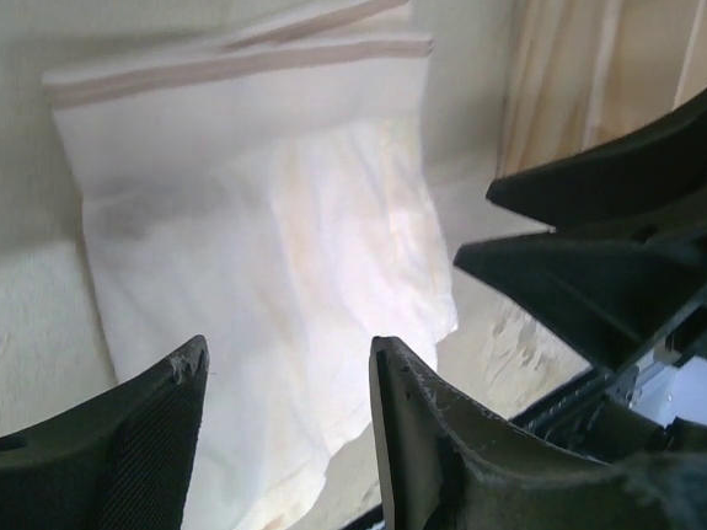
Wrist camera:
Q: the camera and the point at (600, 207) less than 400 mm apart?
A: yes
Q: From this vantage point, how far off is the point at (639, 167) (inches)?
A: Depth: 8.8 in.
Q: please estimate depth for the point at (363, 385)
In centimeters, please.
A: The depth is 30.6 cm.
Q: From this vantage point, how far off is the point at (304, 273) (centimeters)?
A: That's 24.7 cm.
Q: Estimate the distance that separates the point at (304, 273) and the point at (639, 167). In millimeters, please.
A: Looks like 150 mm.
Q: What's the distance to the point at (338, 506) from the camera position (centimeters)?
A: 33.3 cm from the camera.
